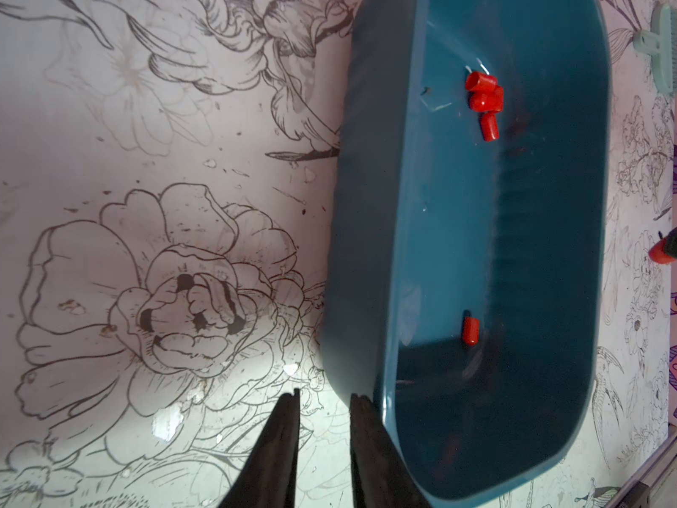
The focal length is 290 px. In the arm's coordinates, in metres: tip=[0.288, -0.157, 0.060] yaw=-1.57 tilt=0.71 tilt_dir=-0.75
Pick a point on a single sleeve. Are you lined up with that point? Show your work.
Single sleeve: at (470, 330)
Where the gripper would land if lowered vertically: (274, 364)
Gap right in the picture ~ 0.140 m
Gap up in the picture ~ 0.000 m
Picture right, in the arm's axes = (cos(yaw), sin(yaw)) = (cos(-1.57), sin(-1.57)) = (0.001, -1.000)
Picture up, in the arm's axes = (-sin(yaw), cos(yaw)) = (1.000, 0.001)
Move = gap right * picture right + gap up * picture up = 0.140 * (0.001, -1.000) + 0.000 * (1.000, 0.001) = (0.000, -0.140) m
Goal = tip + move = (0.288, -0.157) + (0.000, -0.140) = (0.288, -0.297) m
Distance to move = sqrt(0.000**2 + (-0.140)**2) = 0.140 m
Lined up (within 0.02 m)? 0.140 >= 0.02, so no
